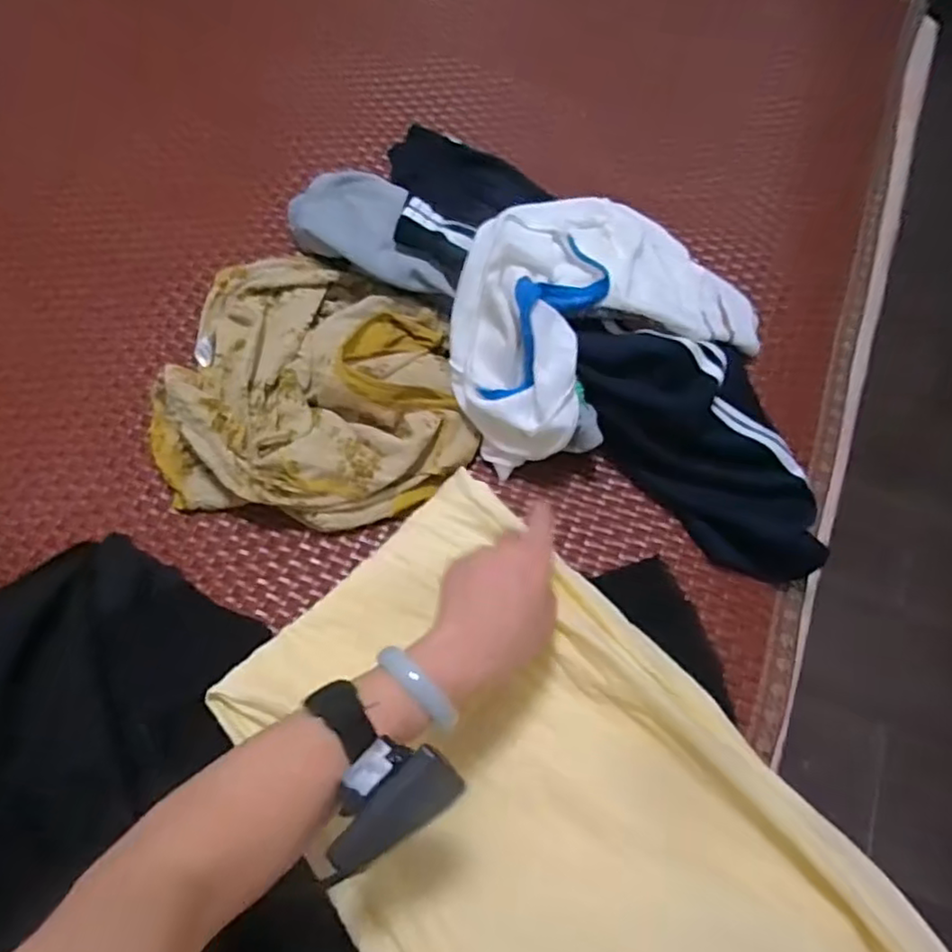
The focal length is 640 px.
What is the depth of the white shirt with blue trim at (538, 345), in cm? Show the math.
Edges: (480, 453), (748, 300)
True size ~ 29.5 cm
Size in pixels = sqrt((748 - 480)**2 + (453 - 300)**2) = 309 px
Distance = focal length * true size / size in pixels = 640 * 29.5 / 309 = 61.1 cm
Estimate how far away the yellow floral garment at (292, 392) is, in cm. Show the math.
Edges: (148, 438), (478, 440)
True size ~ 30.9 cm
Size in pixels = sqrt((478 - 148)**2 + (440 - 438)**2) = 330 px
Distance = focal length * true size / size in pixels = 640 * 30.9 / 330 = 59.9 cm
